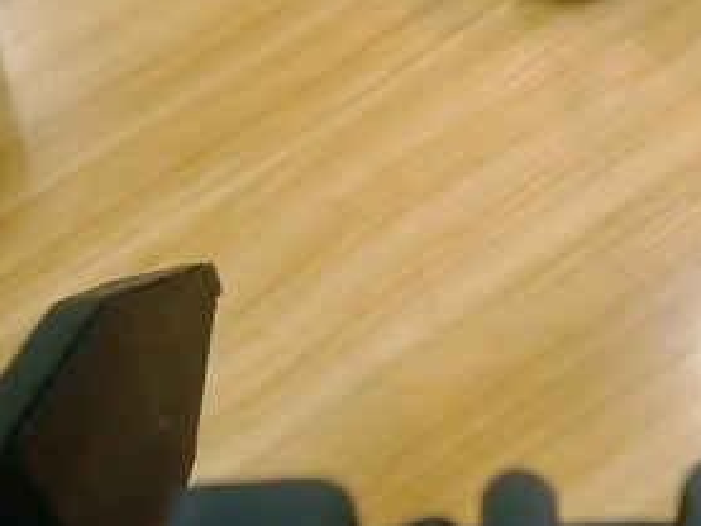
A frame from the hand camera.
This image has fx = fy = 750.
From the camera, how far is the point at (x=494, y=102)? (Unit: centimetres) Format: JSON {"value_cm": 29.3}
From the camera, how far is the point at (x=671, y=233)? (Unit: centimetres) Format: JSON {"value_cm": 26.8}
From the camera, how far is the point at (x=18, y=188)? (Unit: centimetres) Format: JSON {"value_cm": 31.5}
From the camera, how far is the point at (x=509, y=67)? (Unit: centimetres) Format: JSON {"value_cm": 29.5}
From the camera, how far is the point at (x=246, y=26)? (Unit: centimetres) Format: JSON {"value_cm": 31.7}
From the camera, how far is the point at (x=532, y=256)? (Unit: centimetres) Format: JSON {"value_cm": 27.5}
